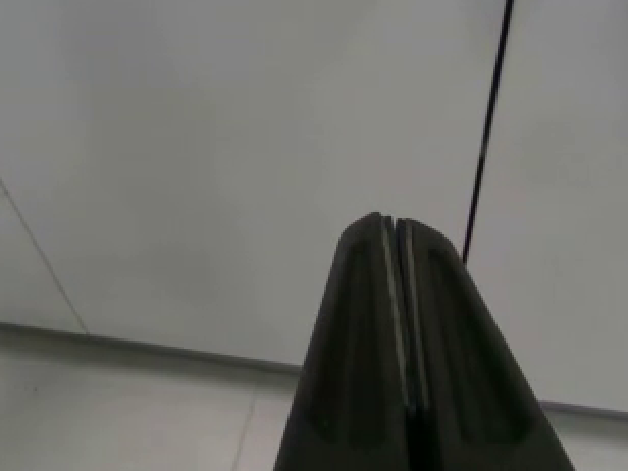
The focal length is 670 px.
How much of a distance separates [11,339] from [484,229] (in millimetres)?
660

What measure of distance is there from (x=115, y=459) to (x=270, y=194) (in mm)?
419

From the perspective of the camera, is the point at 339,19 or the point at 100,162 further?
the point at 100,162

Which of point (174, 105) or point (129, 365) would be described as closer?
point (174, 105)

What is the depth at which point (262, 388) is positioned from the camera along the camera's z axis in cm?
82.3

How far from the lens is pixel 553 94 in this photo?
429 millimetres

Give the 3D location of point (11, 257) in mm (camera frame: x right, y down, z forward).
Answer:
(-304, 23, 676)

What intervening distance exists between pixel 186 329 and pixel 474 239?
339mm

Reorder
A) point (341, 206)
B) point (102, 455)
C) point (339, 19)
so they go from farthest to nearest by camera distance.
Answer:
point (102, 455) > point (341, 206) > point (339, 19)

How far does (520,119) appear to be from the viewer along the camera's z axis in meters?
0.45

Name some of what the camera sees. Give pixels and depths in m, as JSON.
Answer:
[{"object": "white cabinet doors", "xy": [204, 96], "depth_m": 0.478}]

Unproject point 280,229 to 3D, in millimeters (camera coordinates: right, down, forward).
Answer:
(-29, -5, 575)

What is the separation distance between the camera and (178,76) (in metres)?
0.47

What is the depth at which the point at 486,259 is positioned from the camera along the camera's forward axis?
563mm

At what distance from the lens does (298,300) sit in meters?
0.65

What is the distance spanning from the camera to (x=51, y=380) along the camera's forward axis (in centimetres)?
84.4

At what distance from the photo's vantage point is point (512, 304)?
1.980 feet

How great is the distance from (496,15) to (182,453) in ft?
1.97
